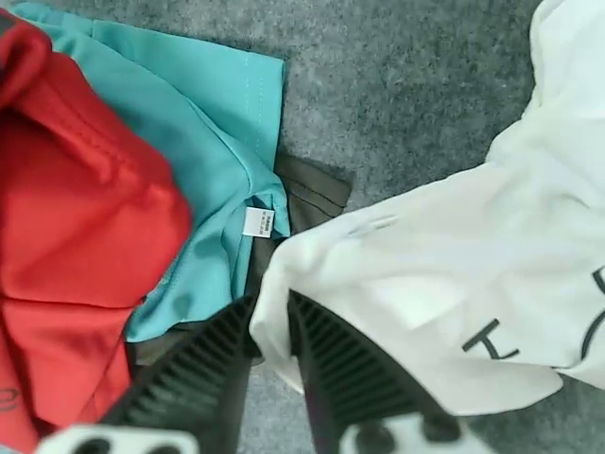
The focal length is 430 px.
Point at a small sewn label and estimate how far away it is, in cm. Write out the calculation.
Pixel: (259, 219)
Edge pixels: (257, 236), (261, 209)
Apparent span = sqrt((261 - 257)**2 + (236 - 209)**2) = 27 px
Real span ~ 1.3 cm
Distance = focal length * real span / apparent span = 430 * 1.3 / 27 = 20.7 cm
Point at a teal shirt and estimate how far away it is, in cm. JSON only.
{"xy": [202, 99], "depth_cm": 20.6}
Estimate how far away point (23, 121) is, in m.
0.140
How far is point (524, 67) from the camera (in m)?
0.200
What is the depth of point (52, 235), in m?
0.142
